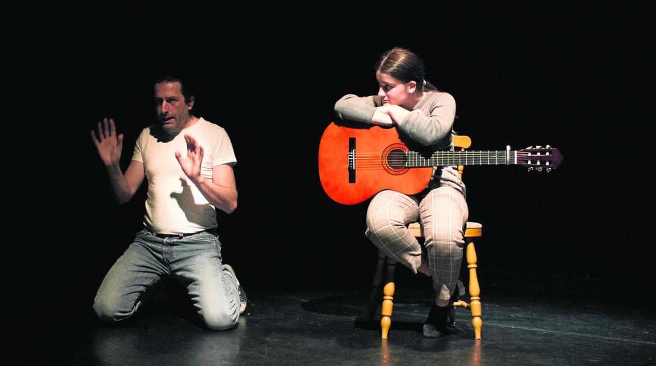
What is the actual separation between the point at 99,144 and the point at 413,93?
1448mm

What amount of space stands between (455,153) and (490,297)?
50.8 inches

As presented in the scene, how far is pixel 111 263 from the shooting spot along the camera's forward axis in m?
4.69

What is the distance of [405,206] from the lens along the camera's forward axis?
2.94m

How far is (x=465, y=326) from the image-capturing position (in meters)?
3.12

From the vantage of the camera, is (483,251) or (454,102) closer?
(454,102)

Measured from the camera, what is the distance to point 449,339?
288 cm

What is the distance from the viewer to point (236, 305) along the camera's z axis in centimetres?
311

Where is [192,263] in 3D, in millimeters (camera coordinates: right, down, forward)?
(-623, 371, 3172)

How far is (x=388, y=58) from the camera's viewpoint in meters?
2.96

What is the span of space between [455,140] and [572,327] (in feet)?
3.30

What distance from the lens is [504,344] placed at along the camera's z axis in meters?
2.82

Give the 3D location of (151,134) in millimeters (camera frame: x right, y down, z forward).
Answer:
(-868, -236, 3385)

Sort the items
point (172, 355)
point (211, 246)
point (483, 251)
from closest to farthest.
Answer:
1. point (172, 355)
2. point (211, 246)
3. point (483, 251)

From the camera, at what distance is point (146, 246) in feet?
10.8

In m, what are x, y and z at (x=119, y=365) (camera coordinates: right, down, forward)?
(-0.75, 0.66, 2.48)

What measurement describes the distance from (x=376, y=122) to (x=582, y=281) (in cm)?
206

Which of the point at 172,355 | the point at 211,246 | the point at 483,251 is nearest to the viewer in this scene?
the point at 172,355

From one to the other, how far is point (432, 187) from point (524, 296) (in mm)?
1291

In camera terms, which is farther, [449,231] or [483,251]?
[483,251]

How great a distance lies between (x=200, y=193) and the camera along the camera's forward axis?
3295mm

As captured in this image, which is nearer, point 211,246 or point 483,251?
point 211,246

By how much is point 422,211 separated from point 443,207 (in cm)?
12
